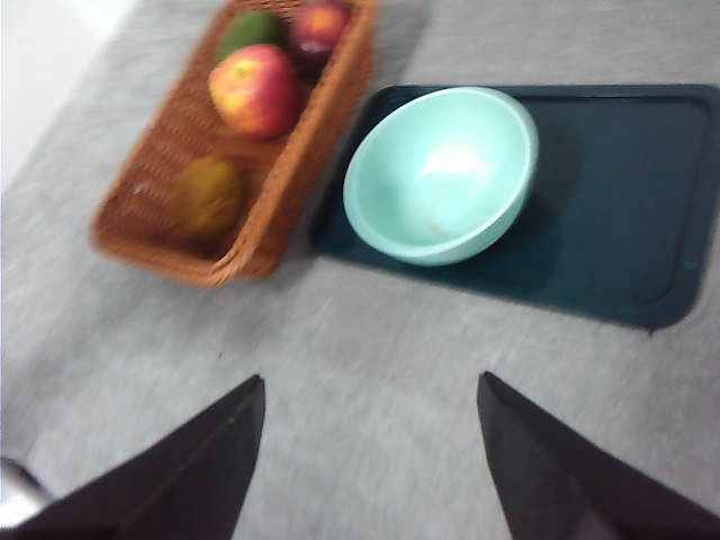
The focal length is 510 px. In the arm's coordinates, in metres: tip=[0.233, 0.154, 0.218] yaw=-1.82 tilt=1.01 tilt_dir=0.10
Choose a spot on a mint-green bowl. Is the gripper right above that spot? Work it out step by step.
Mint-green bowl: at (441, 173)
Where the gripper would land: (543, 495)
Gap right in the picture ≈ -0.031 m
Gap up in the picture ≈ 0.217 m
Picture right, in the arm's axes = (cos(yaw), sin(yaw)) = (cos(-1.82), sin(-1.82)) = (-0.247, -0.969)
Picture up, in the arm's axes = (-sin(yaw), cos(yaw)) = (0.969, -0.247)
Move = gap right · picture right + gap up · picture up = -0.031 · (-0.247, -0.969) + 0.217 · (0.969, -0.247) = (0.218, -0.024) m
New position = tip + move = (0.233, 0.154) + (0.218, -0.024) = (0.451, 0.130) m
Length of the move = √(0.218² + (-0.024)²) = 0.219 m
Lined up (within 0.02 m)? 0.219 ≥ 0.02, so no
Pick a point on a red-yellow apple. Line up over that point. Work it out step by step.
Red-yellow apple: at (255, 91)
Where the gripper would land: (543, 495)
Gap right in the picture ≈ -0.159 m
Gap up in the picture ≈ 0.303 m
Picture right, in the arm's axes = (cos(yaw), sin(yaw)) = (cos(-1.82), sin(-1.82)) = (-0.247, -0.969)
Picture up, in the arm's axes = (-sin(yaw), cos(yaw)) = (0.969, -0.247)
Move = gap right · picture right + gap up · picture up = -0.159 · (-0.247, -0.969) + 0.303 · (0.969, -0.247) = (0.333, 0.079) m
New position = tip + move = (0.233, 0.154) + (0.333, 0.079) = (0.566, 0.233) m
Length of the move = √(0.333² + 0.079²) = 0.342 m
Already lined up (within 0.02 m)? 0.342 ≥ 0.02, so no
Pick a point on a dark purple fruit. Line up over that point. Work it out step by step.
Dark purple fruit: at (321, 25)
Where the gripper would land: (543, 495)
Gap right in the picture ≈ -0.098 m
Gap up in the picture ≈ 0.348 m
Picture right, in the arm's axes = (cos(yaw), sin(yaw)) = (cos(-1.82), sin(-1.82)) = (-0.247, -0.969)
Picture up, in the arm's axes = (-sin(yaw), cos(yaw)) = (0.969, -0.247)
Move = gap right · picture right + gap up · picture up = -0.098 · (-0.247, -0.969) + 0.348 · (0.969, -0.247) = (0.361, 0.009) m
New position = tip + move = (0.233, 0.154) + (0.361, 0.009) = (0.594, 0.163) m
Length of the move = √(0.361² + 0.009²) = 0.361 m
Already lined up (within 0.02 m)? 0.361 ≥ 0.02, so no
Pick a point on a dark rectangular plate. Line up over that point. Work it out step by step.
Dark rectangular plate: at (630, 203)
Where the gripper would land: (543, 495)
Gap right in the picture ≈ 0.082 m
Gap up in the picture ≈ 0.158 m
Picture right, in the arm's axes = (cos(yaw), sin(yaw)) = (cos(-1.82), sin(-1.82)) = (-0.247, -0.969)
Picture up, in the arm's axes = (-sin(yaw), cos(yaw)) = (0.969, -0.247)
Move = gap right · picture right + gap up · picture up = 0.082 · (-0.247, -0.969) + 0.158 · (0.969, -0.247) = (0.133, -0.118) m
New position = tip + move = (0.233, 0.154) + (0.133, -0.118) = (0.366, 0.036) m
Length of the move = √(0.133² + (-0.118)²) = 0.178 m
Already lined up (within 0.02 m)? 0.178 ≥ 0.02, so no
